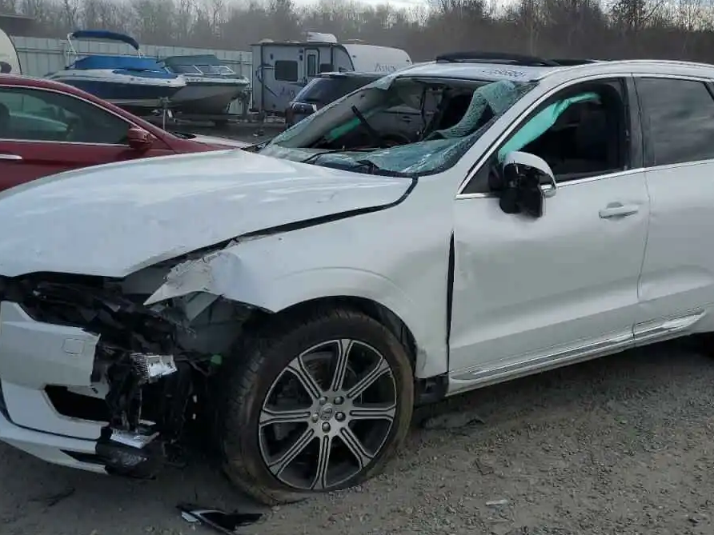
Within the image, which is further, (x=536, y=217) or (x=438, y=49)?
(x=438, y=49)

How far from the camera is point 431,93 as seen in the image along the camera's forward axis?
15.4ft

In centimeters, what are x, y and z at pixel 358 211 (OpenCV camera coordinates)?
(1, -22, 344)

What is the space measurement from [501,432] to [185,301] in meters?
1.78

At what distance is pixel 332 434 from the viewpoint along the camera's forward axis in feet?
11.3

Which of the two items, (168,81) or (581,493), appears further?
(168,81)

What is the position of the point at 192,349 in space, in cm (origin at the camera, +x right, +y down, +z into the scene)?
(-61, 31, 325)

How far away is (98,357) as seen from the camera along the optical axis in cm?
312

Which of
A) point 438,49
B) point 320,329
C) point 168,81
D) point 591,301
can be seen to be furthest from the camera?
point 438,49

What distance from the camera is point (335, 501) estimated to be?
3477 millimetres

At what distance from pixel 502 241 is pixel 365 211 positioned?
67 centimetres

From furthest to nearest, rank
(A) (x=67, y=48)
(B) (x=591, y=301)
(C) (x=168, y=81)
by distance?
(A) (x=67, y=48), (C) (x=168, y=81), (B) (x=591, y=301)

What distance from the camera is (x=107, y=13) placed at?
67023 millimetres

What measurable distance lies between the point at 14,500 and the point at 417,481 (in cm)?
162

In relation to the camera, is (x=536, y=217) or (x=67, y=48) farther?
(x=67, y=48)

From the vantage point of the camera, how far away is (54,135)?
663 cm

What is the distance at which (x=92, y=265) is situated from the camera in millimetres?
3125

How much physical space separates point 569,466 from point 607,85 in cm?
192

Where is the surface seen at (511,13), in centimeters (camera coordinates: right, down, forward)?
(643, -1057, 3582)

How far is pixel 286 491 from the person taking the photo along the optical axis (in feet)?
11.2

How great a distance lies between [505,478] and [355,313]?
103 centimetres

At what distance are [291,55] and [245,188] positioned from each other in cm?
2134

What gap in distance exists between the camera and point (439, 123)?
463 cm
